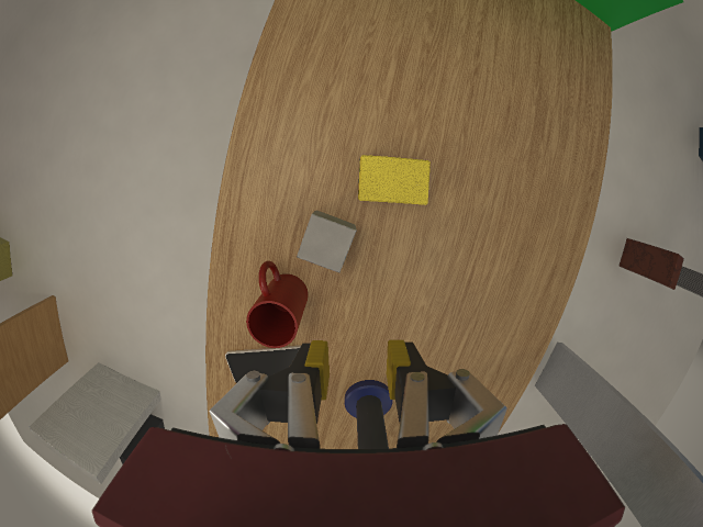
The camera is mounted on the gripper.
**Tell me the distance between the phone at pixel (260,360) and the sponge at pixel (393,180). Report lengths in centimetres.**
37 cm

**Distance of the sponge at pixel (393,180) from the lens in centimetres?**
39 cm

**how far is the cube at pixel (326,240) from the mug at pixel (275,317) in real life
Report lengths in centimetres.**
15 cm

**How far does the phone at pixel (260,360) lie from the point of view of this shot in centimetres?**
49 cm

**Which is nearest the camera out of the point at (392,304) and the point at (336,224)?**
The point at (336,224)

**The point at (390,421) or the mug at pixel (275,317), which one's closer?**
The mug at pixel (275,317)

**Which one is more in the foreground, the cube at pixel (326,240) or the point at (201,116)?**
The cube at pixel (326,240)

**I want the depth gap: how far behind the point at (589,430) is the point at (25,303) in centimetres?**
35 cm

